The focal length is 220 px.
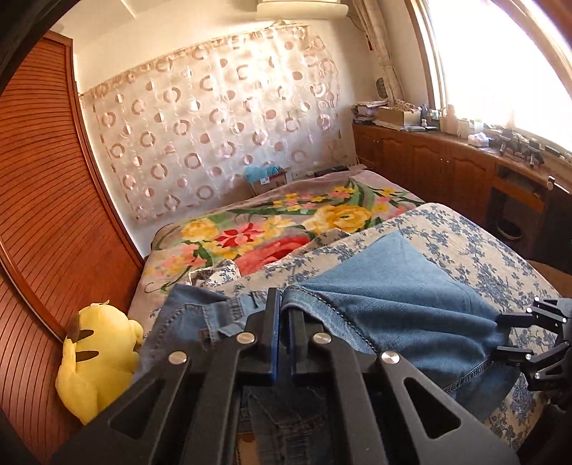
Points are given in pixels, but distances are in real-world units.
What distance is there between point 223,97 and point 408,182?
1.68m

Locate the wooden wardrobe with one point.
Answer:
(54, 197)

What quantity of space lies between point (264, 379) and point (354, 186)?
4.239ft

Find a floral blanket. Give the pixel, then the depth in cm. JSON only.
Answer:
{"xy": [286, 222], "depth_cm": 104.5}

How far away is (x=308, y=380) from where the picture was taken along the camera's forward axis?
0.216 feet

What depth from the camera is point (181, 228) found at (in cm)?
114.2

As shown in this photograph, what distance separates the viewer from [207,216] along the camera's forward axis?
1211 millimetres

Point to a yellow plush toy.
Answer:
(97,361)

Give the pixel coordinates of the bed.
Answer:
(483,250)

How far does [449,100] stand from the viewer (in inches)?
46.93

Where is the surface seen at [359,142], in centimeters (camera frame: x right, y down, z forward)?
(75.2, -96.1, 197.5)

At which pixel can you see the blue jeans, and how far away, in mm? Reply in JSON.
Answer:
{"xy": [393, 293], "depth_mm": 180}

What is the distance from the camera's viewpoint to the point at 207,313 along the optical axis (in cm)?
19.5

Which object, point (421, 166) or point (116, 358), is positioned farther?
point (421, 166)

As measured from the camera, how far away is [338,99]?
1.75 m

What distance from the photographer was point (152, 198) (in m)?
1.70

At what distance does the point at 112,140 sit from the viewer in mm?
1314

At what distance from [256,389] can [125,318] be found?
53.2 cm

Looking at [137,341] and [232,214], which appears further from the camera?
[232,214]

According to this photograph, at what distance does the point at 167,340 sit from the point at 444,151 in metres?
1.63

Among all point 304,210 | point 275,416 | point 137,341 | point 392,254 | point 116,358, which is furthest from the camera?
point 304,210

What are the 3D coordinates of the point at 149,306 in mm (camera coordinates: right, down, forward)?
(-476, 243, 645)

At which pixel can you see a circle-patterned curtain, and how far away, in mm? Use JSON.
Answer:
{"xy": [222, 122], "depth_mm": 1609}
